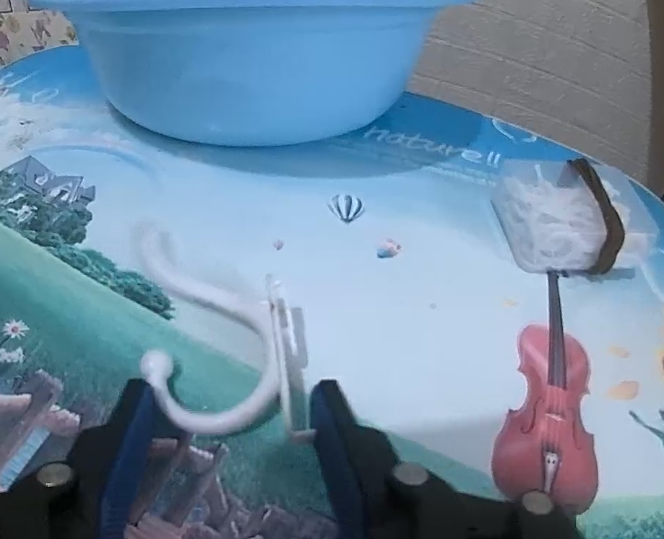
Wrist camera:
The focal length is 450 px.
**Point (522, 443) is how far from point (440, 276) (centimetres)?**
Roughly 7.3 cm

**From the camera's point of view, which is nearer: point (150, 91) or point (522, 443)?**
Point (522, 443)

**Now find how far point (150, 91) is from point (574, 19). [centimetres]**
Roughly 69.0 cm

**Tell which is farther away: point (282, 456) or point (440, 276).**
Point (440, 276)

